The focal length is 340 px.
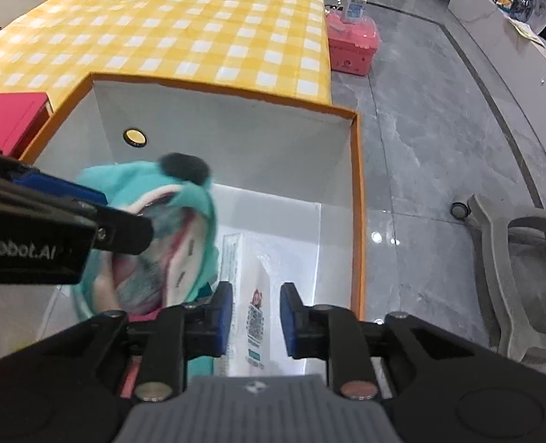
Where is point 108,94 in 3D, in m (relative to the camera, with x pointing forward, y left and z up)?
(0.247, 0.132, 0.102)

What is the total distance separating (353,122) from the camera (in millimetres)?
243

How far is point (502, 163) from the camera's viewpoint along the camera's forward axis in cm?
105.6

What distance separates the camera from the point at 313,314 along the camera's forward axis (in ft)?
0.321

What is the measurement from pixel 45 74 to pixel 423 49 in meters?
1.645

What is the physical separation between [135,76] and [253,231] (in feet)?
0.534

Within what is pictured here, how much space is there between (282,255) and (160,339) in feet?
0.731

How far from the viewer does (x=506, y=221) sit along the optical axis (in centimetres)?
76.9

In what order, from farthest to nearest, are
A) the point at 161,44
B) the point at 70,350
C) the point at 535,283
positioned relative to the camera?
the point at 535,283 > the point at 161,44 > the point at 70,350

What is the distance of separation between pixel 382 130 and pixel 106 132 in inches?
36.75

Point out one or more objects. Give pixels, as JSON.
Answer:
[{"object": "printed white sheet", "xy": [256, 313]}, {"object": "toy", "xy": [202, 245]}]

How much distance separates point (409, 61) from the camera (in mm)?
1357

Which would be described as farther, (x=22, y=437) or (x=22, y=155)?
(x=22, y=155)

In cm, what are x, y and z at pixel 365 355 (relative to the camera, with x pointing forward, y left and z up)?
(7.0, -2.0, -2.9)

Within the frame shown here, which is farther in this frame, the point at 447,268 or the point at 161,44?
the point at 447,268

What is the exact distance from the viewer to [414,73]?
1299 millimetres

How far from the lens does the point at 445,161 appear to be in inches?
39.74

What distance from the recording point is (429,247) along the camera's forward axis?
823mm
